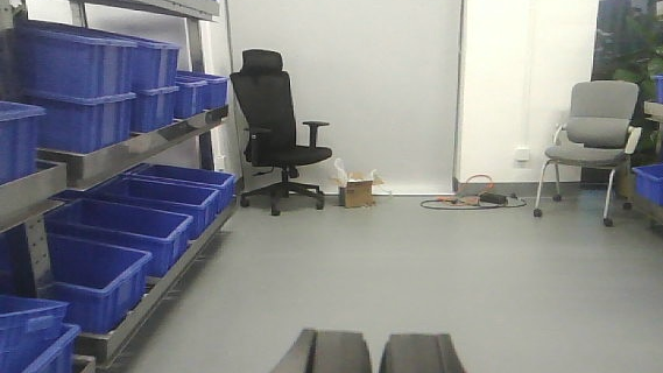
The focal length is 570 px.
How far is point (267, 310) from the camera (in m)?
2.465
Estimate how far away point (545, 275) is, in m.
2.782
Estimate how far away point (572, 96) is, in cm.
395.9
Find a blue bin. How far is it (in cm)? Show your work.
Position in the image: (19, 119)
Endpoints: (22, 104), (22, 176)
Span in pixels = 176 - 104 = 72 px
Actual span ≈ 16.2 cm
Distance = focal length * actual span / span in pixels = 570 * 16.2 / 72 = 128.2 cm
